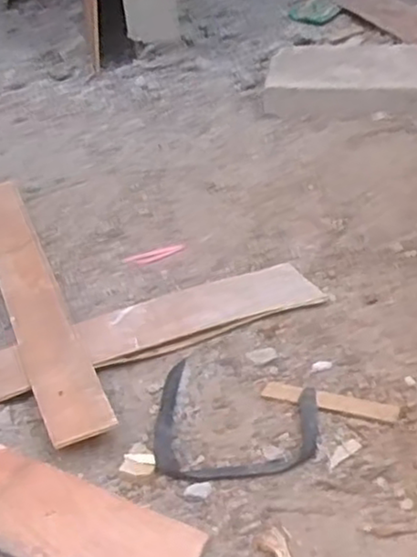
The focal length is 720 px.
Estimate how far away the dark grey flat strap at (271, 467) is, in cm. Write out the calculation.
Edges: (155, 422), (317, 422)
Actual size ~ 20.5 cm
Size in pixels = 317 - 155 = 162 px
Distance = focal length * actual size / size in pixels = 720 * 20.5 / 162 = 91.1 cm
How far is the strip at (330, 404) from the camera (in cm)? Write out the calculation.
Edges: (262, 388), (400, 416)
Actual size ~ 17.9 cm
Size in pixels = sqrt((400 - 262)**2 + (416 - 388)**2) = 141 px
Distance = focal length * actual size / size in pixels = 720 * 17.9 / 141 = 91.4 cm
